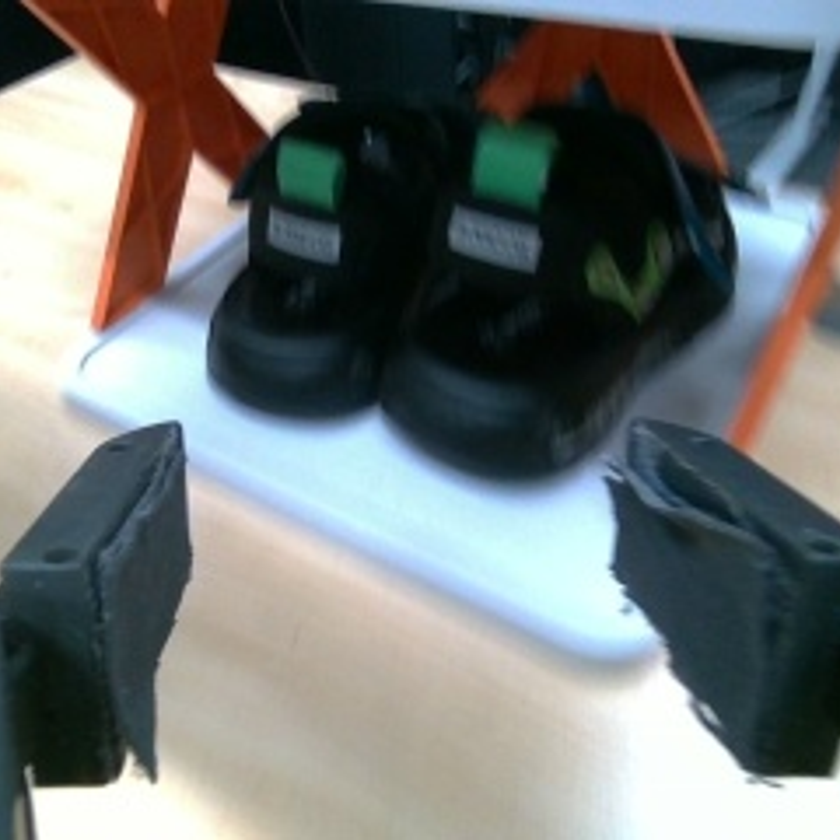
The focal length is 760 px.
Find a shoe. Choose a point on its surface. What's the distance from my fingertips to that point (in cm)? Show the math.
Where the fingertips would meet: pixel (402, 464), depth ≈ 11.2 cm
Shoe: pixel (582, 274), depth ≈ 21.0 cm
Ahead = object depth − fingertip depth = 21.0 − 11.2 = 9.8 cm
Right of the fingertips ≈ 5.8 cm
Down from the fingertips ≈ -4.7 cm
Total distance = √(ahead² + right² + down²) = √(9.8² + 5.8² + (-4.7)²) = 12.3 cm
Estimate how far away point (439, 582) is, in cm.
22.3
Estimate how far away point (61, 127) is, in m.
0.49
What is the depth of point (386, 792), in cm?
19.0
